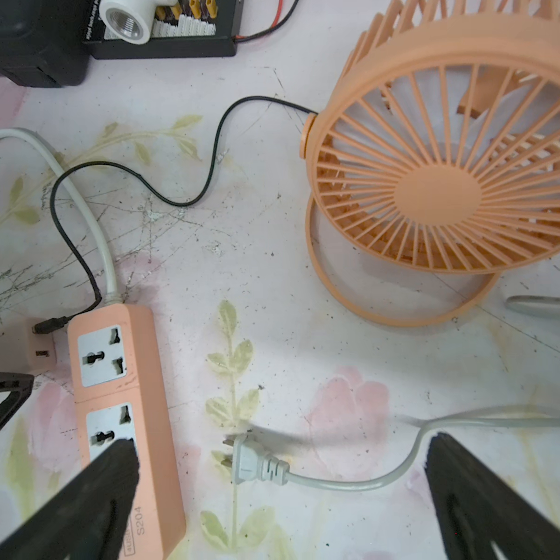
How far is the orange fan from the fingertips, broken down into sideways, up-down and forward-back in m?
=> 0.074 to the right, 0.076 up and 0.069 forward
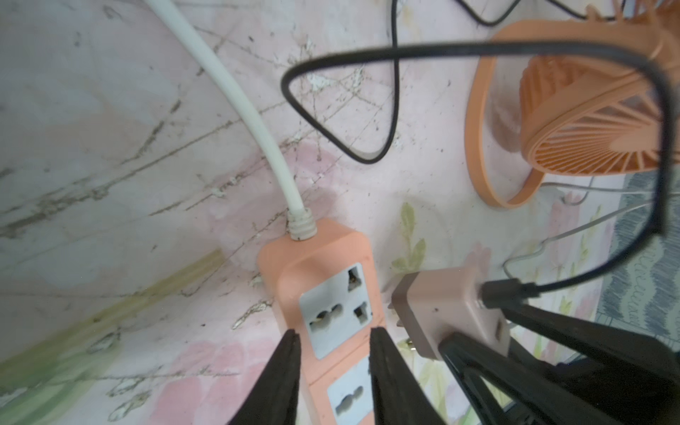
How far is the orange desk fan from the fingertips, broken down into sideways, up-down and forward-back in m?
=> 0.158 to the right, 0.067 up and 0.091 forward
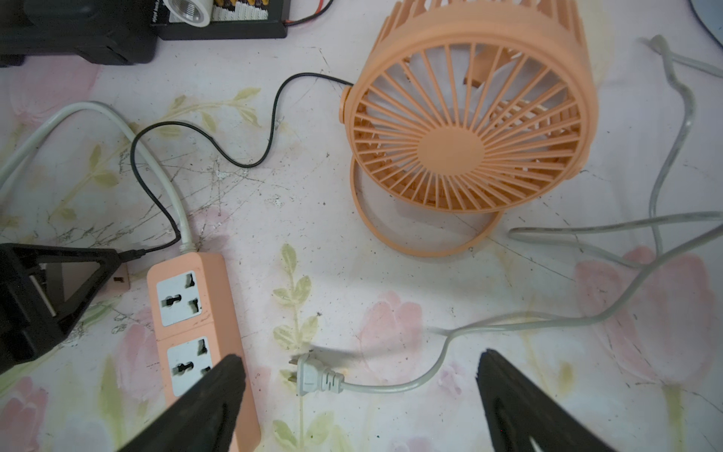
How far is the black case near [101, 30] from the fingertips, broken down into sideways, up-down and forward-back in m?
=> 0.237 to the left, 0.130 up and 0.214 forward
